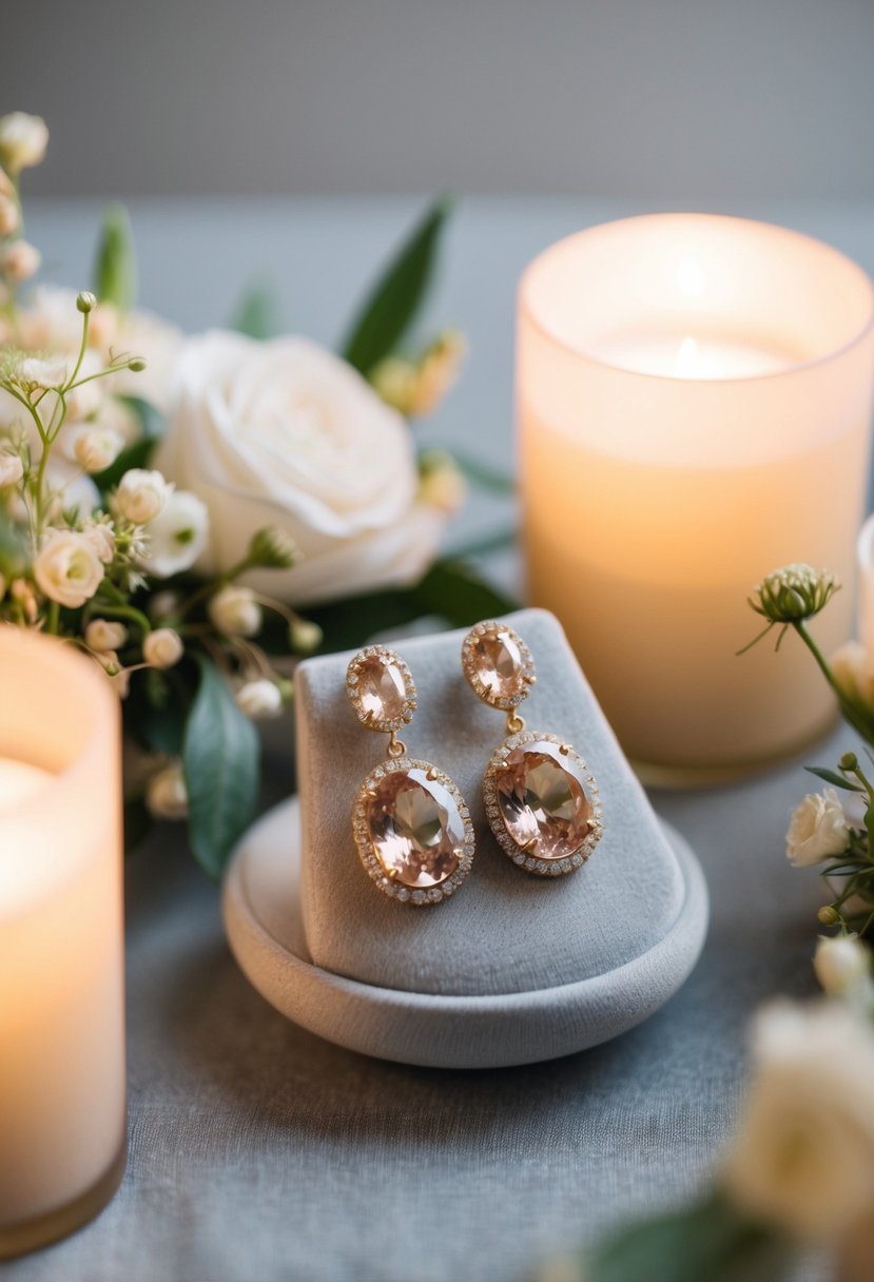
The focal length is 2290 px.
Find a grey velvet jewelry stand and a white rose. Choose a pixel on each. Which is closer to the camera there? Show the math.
Grey velvet jewelry stand: pixel (493, 921), depth ~ 34.3 cm
White rose: pixel (297, 466), depth ~ 40.1 cm
Comparison: 34.3 < 40.1
Closer to the camera: grey velvet jewelry stand
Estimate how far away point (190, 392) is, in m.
0.40
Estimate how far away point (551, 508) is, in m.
0.41
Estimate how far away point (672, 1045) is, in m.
0.36
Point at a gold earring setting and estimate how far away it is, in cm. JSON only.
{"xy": [405, 795], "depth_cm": 34.3}
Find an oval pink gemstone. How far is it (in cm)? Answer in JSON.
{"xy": [415, 829], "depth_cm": 34.2}
